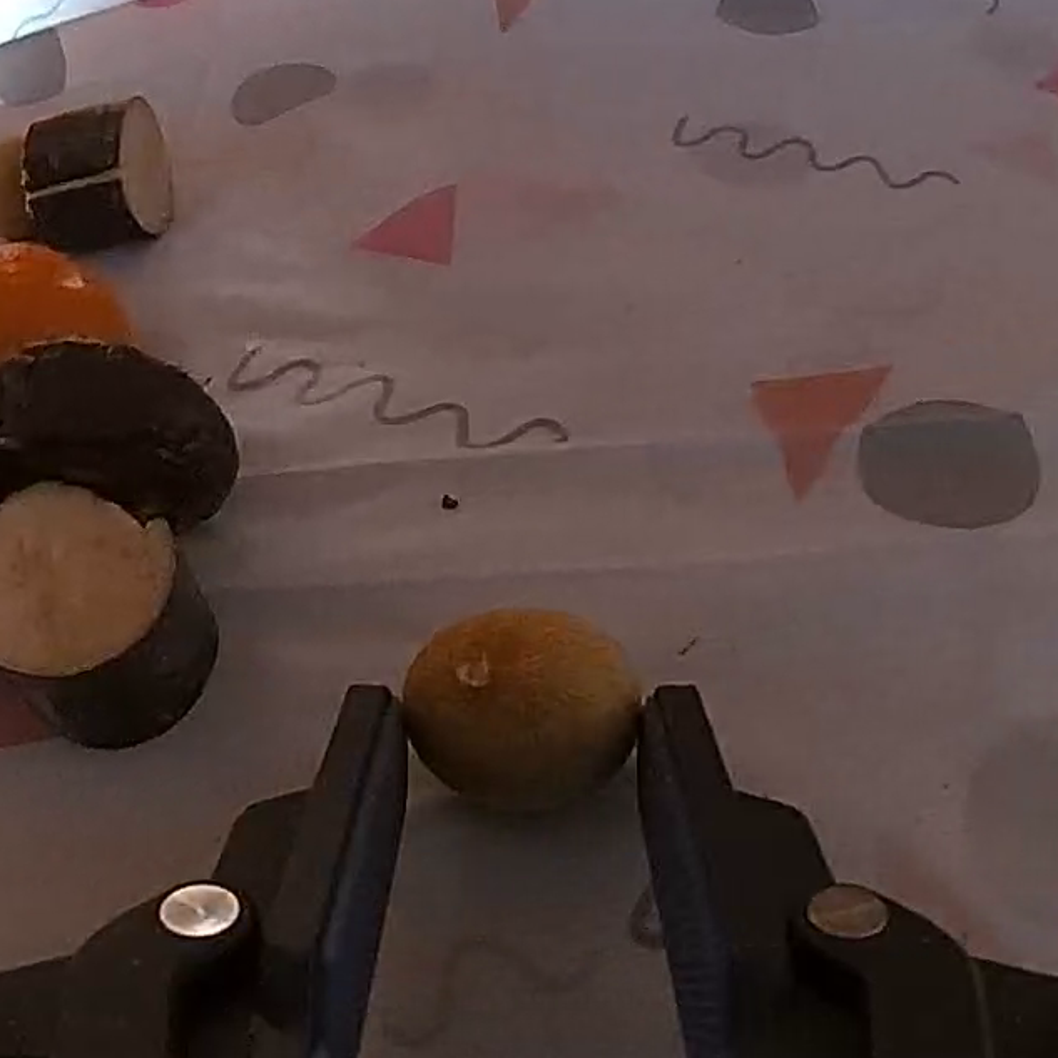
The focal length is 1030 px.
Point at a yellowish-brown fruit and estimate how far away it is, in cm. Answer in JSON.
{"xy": [523, 707], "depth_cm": 11.2}
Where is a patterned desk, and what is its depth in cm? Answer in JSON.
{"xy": [1043, 209], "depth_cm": 20.4}
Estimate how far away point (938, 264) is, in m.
0.194
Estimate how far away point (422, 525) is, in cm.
16.1
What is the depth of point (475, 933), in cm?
11.3
